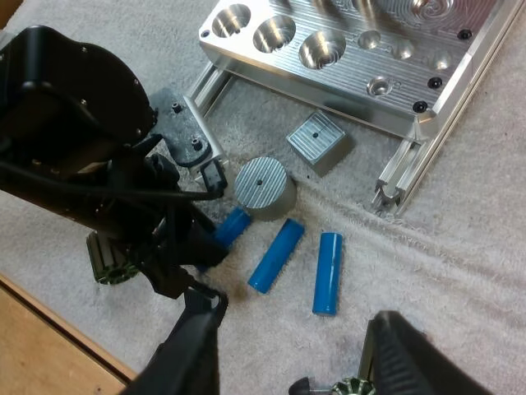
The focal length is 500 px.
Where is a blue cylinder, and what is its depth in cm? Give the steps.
Pixel: (329, 258)
Edges: (324, 314), (332, 233)
Apparent span = sqrt((332 - 324)^2 + (314 - 233)^2) = 81 px
Physical span ≈ 6.4 cm
Distance from the camera = focal length * physical span / apparent span = 500 * 6.4 / 81 = 39.5 cm
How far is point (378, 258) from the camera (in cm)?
39.6
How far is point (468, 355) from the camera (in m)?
0.35
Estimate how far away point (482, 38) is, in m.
0.38
